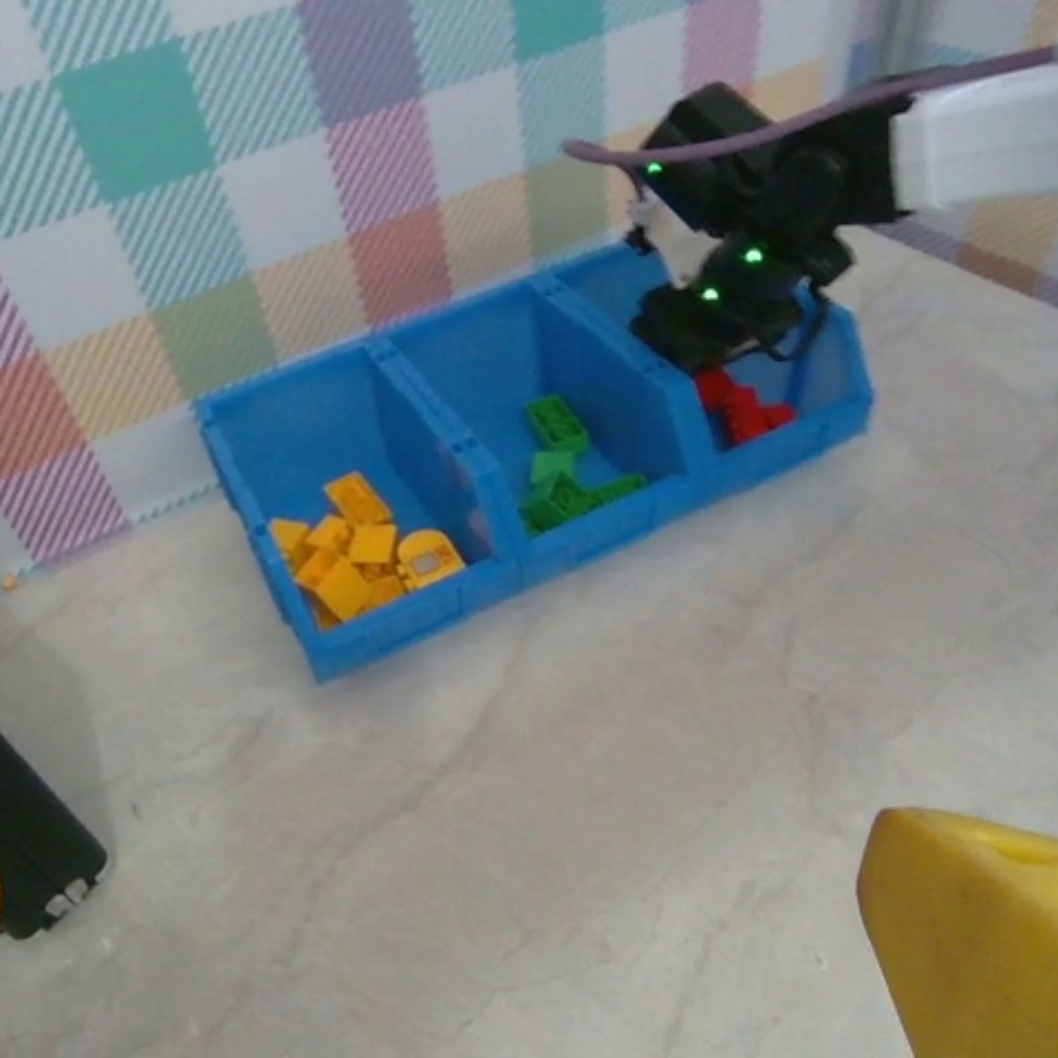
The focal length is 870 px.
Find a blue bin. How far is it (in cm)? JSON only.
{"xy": [338, 413], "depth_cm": 70.8}
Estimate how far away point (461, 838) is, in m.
0.507
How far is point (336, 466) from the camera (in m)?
0.733
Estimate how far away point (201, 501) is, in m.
0.770
